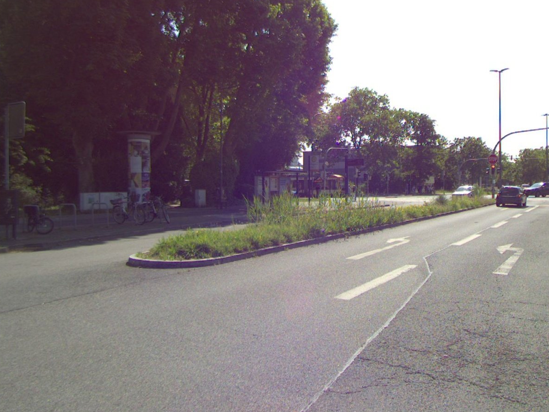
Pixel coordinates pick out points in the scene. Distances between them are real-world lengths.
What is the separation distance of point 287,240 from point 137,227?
7708mm

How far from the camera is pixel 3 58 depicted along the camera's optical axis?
2124 centimetres

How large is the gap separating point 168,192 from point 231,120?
7023 millimetres

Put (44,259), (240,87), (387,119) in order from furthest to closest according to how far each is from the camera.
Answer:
(387,119)
(240,87)
(44,259)

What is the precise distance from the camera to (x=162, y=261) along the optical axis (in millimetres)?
8034

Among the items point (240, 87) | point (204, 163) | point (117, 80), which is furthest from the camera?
point (240, 87)

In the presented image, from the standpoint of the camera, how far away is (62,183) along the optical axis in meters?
31.1

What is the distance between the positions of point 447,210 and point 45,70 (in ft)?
64.9

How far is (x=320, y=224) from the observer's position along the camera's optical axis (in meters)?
11.7

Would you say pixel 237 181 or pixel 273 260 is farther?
pixel 237 181

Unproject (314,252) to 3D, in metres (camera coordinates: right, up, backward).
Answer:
(0.82, -0.90, -9.20)

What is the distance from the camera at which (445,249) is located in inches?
381

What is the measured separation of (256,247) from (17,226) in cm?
1081

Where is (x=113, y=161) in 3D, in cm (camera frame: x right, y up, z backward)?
(-960, 261, -2890)

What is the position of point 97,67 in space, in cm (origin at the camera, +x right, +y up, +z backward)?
(-778, 592, -2110)

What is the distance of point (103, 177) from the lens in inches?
1113

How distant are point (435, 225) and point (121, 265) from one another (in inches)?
417

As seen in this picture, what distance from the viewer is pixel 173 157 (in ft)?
116

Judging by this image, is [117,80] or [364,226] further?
[117,80]

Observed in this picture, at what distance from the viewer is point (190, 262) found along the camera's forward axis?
8.13m

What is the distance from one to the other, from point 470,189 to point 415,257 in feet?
86.7

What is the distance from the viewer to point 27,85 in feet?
93.7

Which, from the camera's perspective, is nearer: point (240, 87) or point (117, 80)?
point (117, 80)
